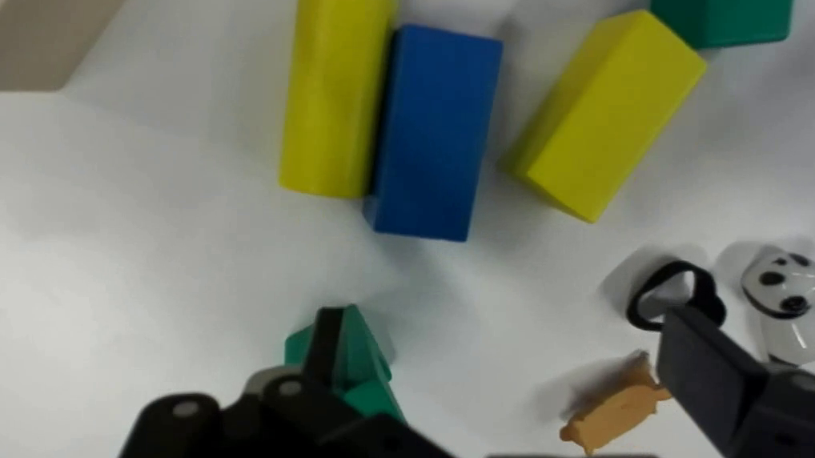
Question: If this photo were rotated a quarter turn counterclockwise, would the blue block @ (x=445, y=64) end up below or above the yellow block @ (x=634, y=70)?
1. above 2. below
Answer: 2

Question: If the aim is to nudge the blue block @ (x=445, y=64) so it ends up further from the yellow block @ (x=634, y=70), should the gripper contact the blue block @ (x=445, y=64) on its left or right side from the camera's perspective?
1. right 2. left
Answer: 1

